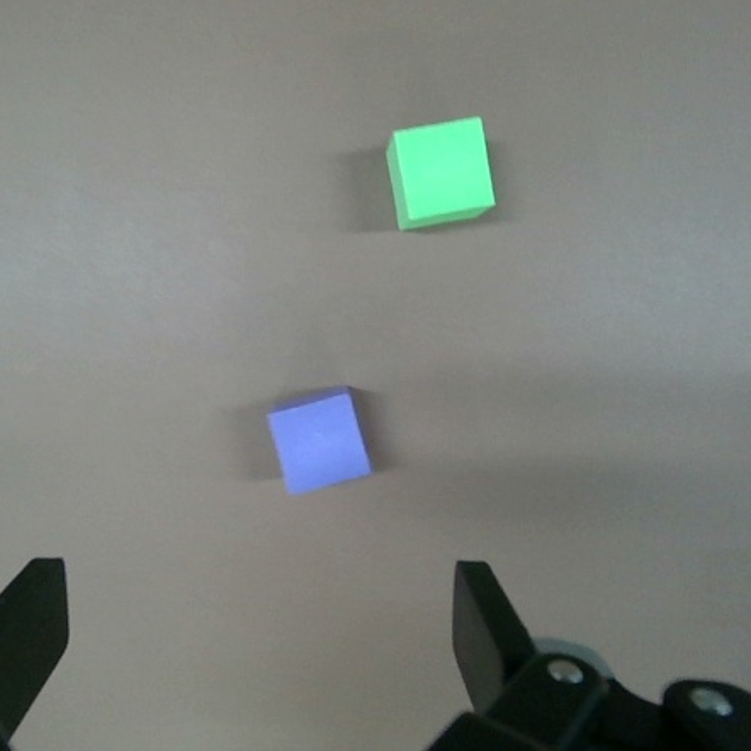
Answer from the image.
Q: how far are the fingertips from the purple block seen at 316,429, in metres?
0.299

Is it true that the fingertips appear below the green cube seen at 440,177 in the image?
yes

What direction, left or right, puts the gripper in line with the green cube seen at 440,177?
right

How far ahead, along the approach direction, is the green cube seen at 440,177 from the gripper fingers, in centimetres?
29.9

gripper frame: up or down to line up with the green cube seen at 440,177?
up

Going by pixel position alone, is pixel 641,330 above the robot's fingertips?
yes

